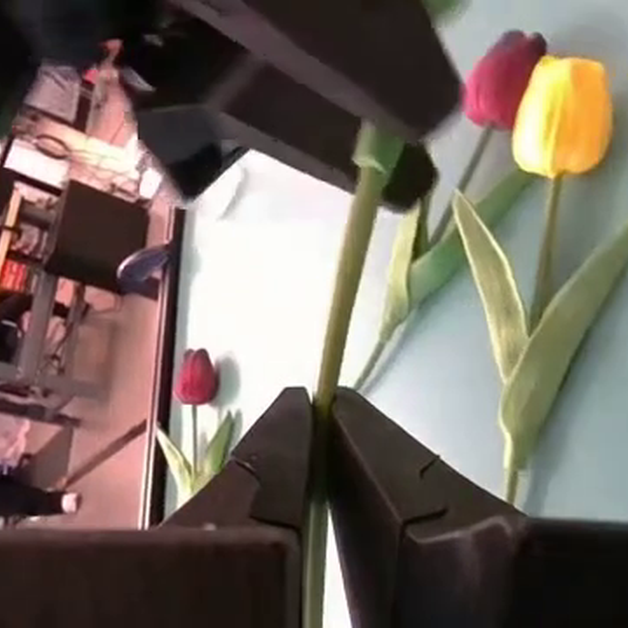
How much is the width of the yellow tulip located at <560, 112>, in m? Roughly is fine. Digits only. 0.04
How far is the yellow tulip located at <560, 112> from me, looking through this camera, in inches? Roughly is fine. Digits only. 8
